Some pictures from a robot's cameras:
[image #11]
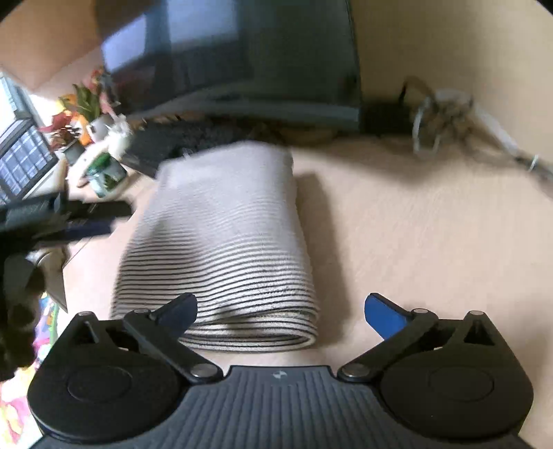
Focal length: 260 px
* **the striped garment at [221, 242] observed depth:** 18 cm
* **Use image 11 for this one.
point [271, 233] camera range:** 18 cm
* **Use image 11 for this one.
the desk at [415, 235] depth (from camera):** 21 cm
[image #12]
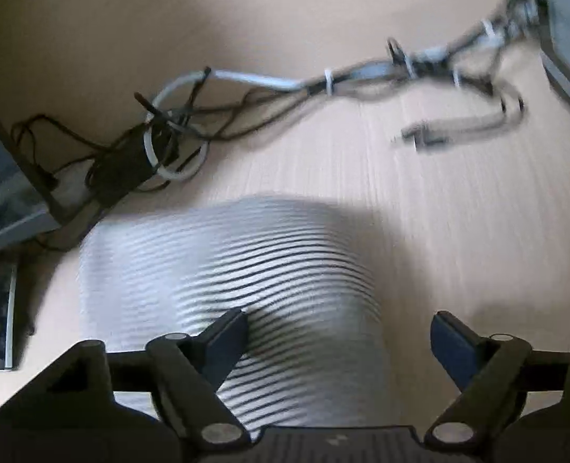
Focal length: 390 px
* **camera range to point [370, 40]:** 32 cm
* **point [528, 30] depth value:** 26 cm
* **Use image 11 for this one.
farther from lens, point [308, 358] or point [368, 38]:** Point [368, 38]
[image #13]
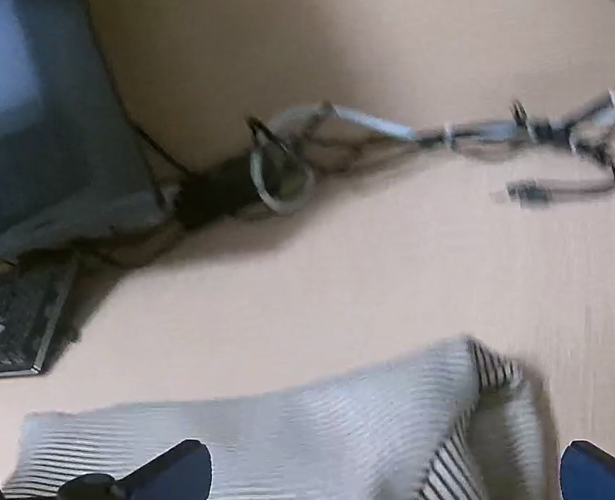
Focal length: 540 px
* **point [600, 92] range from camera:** 39 cm
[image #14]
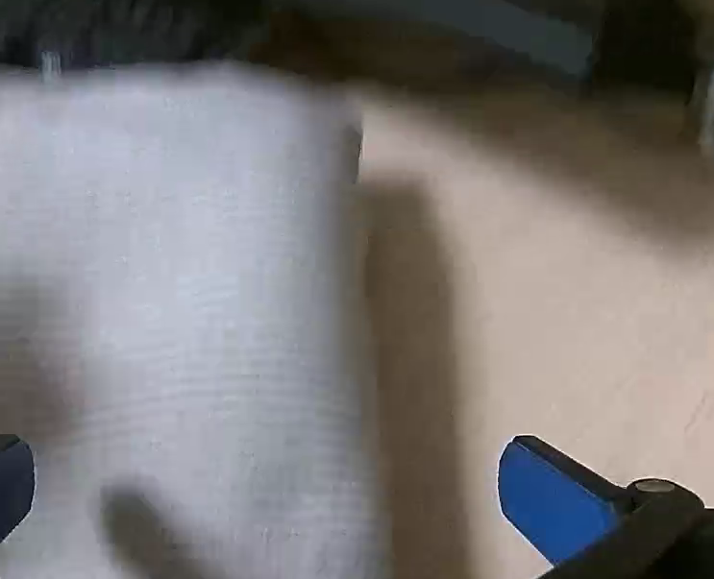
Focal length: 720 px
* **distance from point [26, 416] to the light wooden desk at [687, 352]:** 21 cm
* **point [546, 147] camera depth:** 31 cm
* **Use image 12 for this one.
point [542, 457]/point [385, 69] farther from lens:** Point [385, 69]
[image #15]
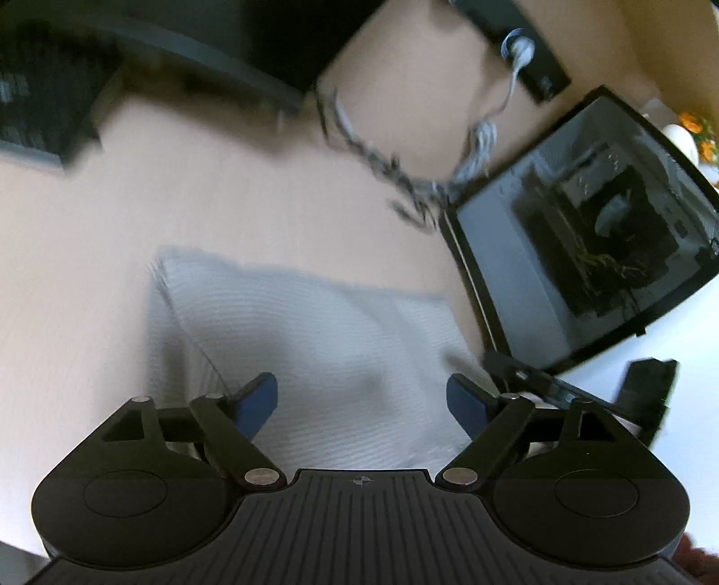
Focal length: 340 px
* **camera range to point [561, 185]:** 44 cm
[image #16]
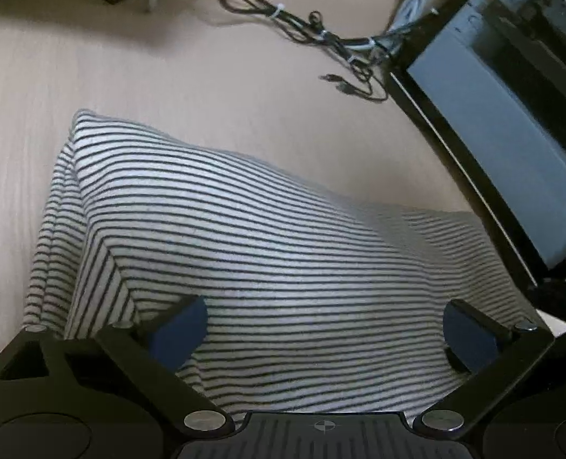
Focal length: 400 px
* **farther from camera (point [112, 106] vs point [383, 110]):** Point [383, 110]
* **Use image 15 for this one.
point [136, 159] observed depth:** 23 cm
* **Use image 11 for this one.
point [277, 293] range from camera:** 15 cm
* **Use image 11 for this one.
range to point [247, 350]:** 17 cm
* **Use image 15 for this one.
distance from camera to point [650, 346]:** 28 cm
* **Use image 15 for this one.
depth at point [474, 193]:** 55 cm
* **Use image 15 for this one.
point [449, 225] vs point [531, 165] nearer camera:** Point [531, 165]
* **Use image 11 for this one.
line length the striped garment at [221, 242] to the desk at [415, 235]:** 17 cm
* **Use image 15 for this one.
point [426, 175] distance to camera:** 59 cm
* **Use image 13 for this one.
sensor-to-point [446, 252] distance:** 35 cm
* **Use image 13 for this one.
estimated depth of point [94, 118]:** 36 cm
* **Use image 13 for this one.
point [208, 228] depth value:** 54 cm
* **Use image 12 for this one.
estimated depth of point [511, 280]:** 18 cm
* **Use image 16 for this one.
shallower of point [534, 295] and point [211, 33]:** Point [534, 295]
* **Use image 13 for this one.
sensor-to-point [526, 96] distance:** 42 cm
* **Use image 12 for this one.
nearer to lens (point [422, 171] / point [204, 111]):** Point [422, 171]
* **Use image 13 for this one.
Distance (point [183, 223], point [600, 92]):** 42 cm
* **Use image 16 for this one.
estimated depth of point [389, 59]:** 51 cm
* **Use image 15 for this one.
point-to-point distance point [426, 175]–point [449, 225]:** 11 cm
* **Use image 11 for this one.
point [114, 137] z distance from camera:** 55 cm
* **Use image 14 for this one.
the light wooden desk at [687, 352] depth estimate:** 23 cm
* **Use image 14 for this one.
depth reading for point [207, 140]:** 21 cm
